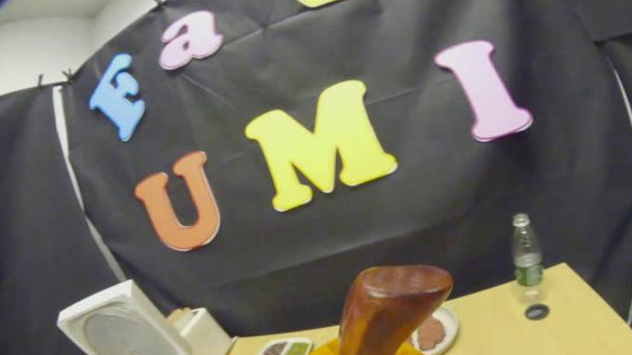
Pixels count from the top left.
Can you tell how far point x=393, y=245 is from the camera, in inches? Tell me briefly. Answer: Along the camera's viewing axis, point x=393, y=245 is 29.8 in out.
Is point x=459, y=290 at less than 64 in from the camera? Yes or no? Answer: yes
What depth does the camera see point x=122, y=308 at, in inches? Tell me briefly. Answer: Point x=122, y=308 sits 14.8 in from the camera.
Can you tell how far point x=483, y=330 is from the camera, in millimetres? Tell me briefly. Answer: Relative to the camera, point x=483, y=330 sits at a depth of 463 mm.
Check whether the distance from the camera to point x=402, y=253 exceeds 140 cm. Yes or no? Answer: no
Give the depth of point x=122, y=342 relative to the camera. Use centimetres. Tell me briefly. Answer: Measured from the camera, point x=122, y=342 is 38.7 cm away.
